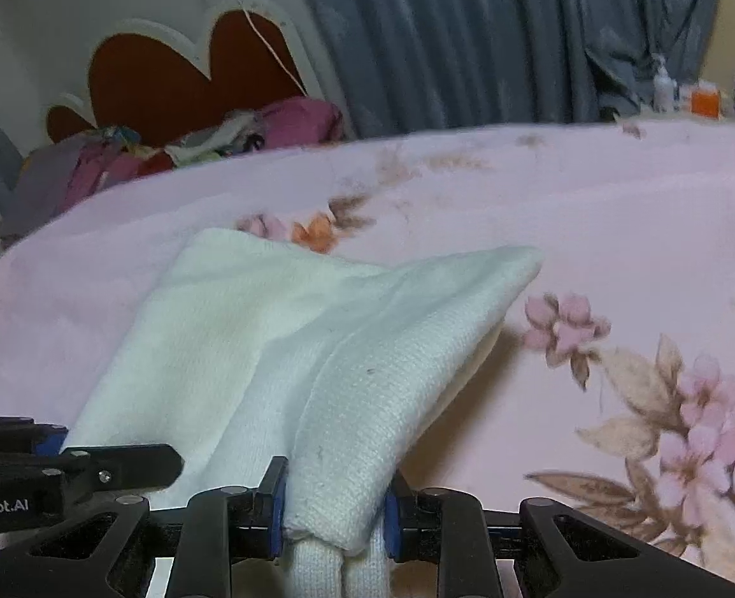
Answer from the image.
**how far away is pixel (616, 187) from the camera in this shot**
About 0.31 metres

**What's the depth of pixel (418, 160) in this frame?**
About 0.41 metres

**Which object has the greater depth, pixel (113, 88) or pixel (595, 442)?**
Pixel (113, 88)

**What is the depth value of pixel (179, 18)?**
About 1.36 metres

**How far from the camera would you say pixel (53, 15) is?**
About 1.36 metres

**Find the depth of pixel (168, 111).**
About 1.58 metres

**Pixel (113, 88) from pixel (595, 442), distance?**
About 1.97 metres

